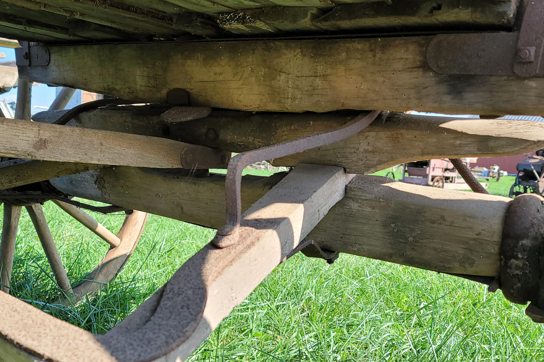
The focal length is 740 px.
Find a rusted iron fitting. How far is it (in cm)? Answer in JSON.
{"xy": [271, 154], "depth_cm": 114.1}
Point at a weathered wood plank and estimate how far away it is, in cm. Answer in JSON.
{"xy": [346, 154], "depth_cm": 135.6}
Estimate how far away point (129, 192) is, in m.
1.642
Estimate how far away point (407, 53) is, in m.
1.252
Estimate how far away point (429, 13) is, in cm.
118.9
